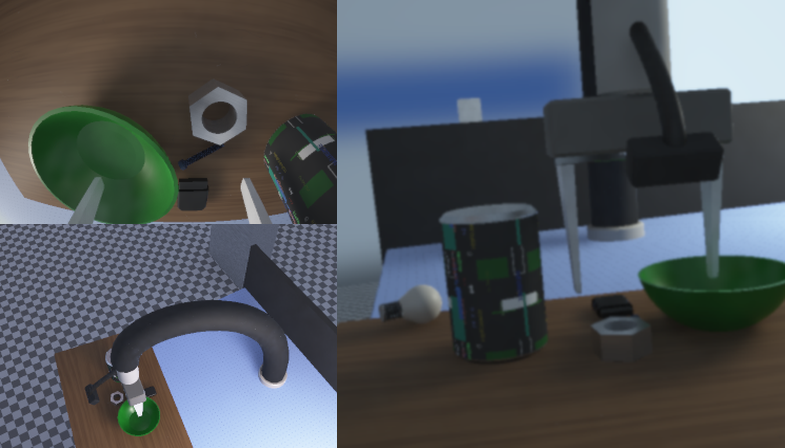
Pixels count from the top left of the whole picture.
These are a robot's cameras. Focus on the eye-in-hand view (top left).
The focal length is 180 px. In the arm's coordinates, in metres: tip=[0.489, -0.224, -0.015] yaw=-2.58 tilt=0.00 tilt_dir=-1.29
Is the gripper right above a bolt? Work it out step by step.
Bolt: pixel (198, 156)
Going straight down, the gripper lands at: (171, 182)
Gap right in the image ~ 0.022 m
Gap up in the image ~ 0.004 m
Image right, in the arm's axes = (cos(yaw), sin(yaw)) = (cos(-2.58), sin(-2.58)) = (-0.846, -0.533)
Image up, in the arm's axes = (-sin(yaw), cos(yaw)) = (0.533, -0.846)
Move = gap right * image right + gap up * image up = 0.022 * (-0.846, -0.533) + 0.004 * (0.533, -0.846) = (-0.016, -0.015) m
New position = tip + move = (0.489, -0.224) + (-0.016, -0.015) = (0.473, -0.239) m
Length of the move = sqrt((-0.016)**2 + (-0.015)**2) = 0.022 m
Lined up (within 0.02 m)? 0.022 >= 0.02, so no
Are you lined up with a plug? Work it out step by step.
Plug: pixel (193, 194)
Going straight down, the gripper lands at: (171, 182)
Gap right in the image ~ 0.020 m
Gap up in the image ~ -0.042 m
Image right, in the arm's axes = (cos(yaw), sin(yaw)) = (cos(-2.58), sin(-2.58)) = (-0.846, -0.533)
Image up, in the arm's axes = (-sin(yaw), cos(yaw)) = (0.533, -0.846)
Move = gap right * image right + gap up * image up = 0.020 * (-0.846, -0.533) + (-0.042) * (0.533, -0.846) = (-0.039, 0.025) m
New position = tip + move = (0.489, -0.224) + (-0.039, 0.025) = (0.450, -0.199) m
Length of the move = sqrt((-0.039)**2 + 0.025**2) = 0.046 m
Lined up (within 0.02 m)? 0.046 >= 0.02, so no
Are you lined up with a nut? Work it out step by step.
Nut: pixel (222, 125)
Going straight down, the gripper lands at: (171, 182)
Gap right in the image ~ 0.039 m
Gap up in the image ~ 0.036 m
Image right, in the arm's axes = (cos(yaw), sin(yaw)) = (cos(-2.58), sin(-2.58)) = (-0.846, -0.533)
Image up, in the arm's axes = (-sin(yaw), cos(yaw)) = (0.533, -0.846)
Move = gap right * image right + gap up * image up = 0.039 * (-0.846, -0.533) + 0.036 * (0.533, -0.846) = (-0.014, -0.051) m
New position = tip + move = (0.489, -0.224) + (-0.014, -0.051) = (0.475, -0.275) m
Length of the move = sqrt((-0.014)**2 + (-0.051)**2) = 0.053 m
Lined up (within 0.02 m)? 0.053 >= 0.02, so no
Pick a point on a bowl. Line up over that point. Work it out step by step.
Bowl: pixel (105, 156)
Going straight down, the gripper lands at: (171, 182)
Gap right in the image ~ -0.062 m
Gap up in the image ~ 0.000 m
Image right, in the arm's axes = (cos(yaw), sin(yaw)) = (cos(-2.58), sin(-2.58)) = (-0.846, -0.533)
Image up, in the arm's axes = (-sin(yaw), cos(yaw)) = (0.533, -0.846)
Move = gap right * image right + gap up * image up = -0.062 * (-0.846, -0.533) + 0.000 * (0.533, -0.846) = (0.052, 0.033) m
New position = tip + move = (0.489, -0.224) + (0.052, 0.033) = (0.541, -0.191) m
Length of the move = sqrt(0.052**2 + 0.033**2) = 0.062 m
Lined up before the move (within 0.02 m)? 0.062 >= 0.02, so no
